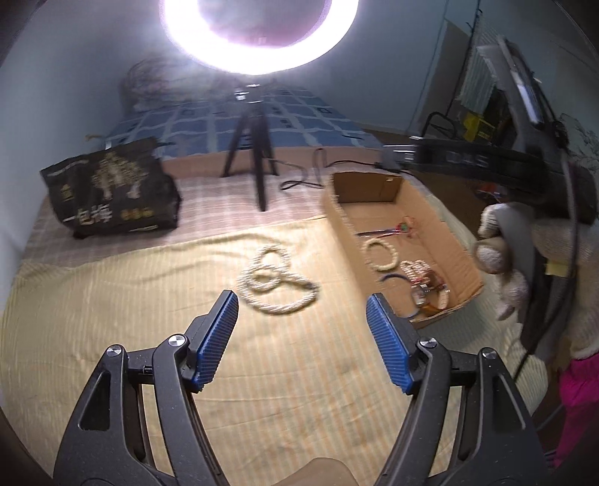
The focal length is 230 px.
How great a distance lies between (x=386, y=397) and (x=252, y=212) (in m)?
0.33

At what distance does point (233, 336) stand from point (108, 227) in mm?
263

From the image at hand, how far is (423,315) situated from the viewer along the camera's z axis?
0.874 feet

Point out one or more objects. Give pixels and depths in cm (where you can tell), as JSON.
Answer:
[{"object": "wristwatch", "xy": [428, 293], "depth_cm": 29.0}, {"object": "cream bead bracelet", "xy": [381, 255]}, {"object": "red cord charm", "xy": [402, 228]}, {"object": "striped yellow cloth", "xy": [112, 317], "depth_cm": 20.3}, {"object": "thick pearl rope necklace", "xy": [275, 286]}, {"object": "cardboard box", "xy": [452, 241], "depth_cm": 30.6}]

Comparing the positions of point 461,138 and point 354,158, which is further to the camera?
point 461,138

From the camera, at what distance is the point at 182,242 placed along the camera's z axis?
308 millimetres

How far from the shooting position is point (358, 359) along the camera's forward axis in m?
0.23

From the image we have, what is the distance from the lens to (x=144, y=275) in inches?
9.95

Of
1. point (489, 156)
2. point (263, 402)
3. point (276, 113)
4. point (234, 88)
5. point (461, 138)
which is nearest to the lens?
point (489, 156)

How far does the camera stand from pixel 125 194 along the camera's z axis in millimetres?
255

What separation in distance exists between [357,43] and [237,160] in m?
1.53

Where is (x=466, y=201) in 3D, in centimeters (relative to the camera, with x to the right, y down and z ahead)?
(111.4, -22.9, 124.6)

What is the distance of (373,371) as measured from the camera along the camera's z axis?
21.7 centimetres

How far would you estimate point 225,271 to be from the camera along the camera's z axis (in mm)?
282

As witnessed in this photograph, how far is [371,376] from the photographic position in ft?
0.70

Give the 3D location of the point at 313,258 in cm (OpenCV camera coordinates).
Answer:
(1.9, 3.2, 31.8)

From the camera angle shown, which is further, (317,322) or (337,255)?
(337,255)

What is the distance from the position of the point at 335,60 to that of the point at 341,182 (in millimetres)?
1483
